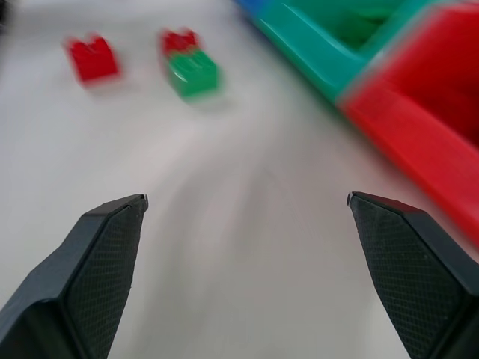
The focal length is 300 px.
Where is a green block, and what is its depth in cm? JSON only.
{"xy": [193, 75], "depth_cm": 21.6}
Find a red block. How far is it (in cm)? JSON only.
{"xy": [93, 63], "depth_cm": 22.3}
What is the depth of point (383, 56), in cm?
17.2
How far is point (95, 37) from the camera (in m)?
0.235
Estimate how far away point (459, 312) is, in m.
0.057
